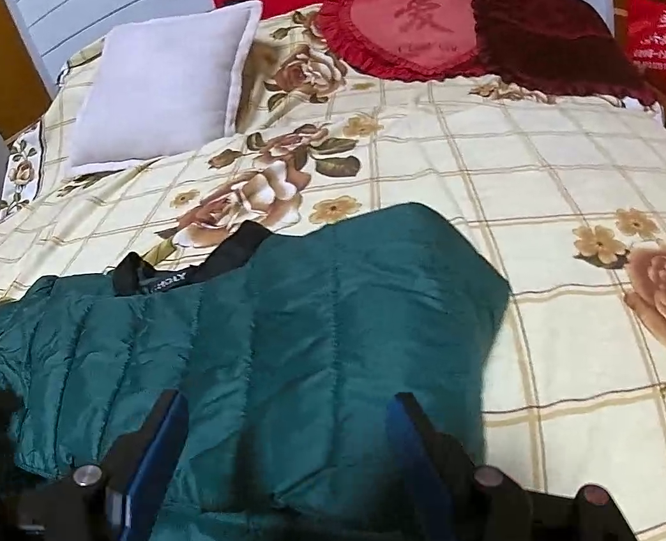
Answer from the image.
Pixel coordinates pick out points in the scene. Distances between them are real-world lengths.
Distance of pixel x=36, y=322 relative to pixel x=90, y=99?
26.0in
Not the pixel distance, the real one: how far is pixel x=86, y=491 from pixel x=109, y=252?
18.5in
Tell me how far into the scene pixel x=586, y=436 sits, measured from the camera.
7.5in
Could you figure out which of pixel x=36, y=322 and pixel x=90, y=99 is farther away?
Pixel x=90, y=99
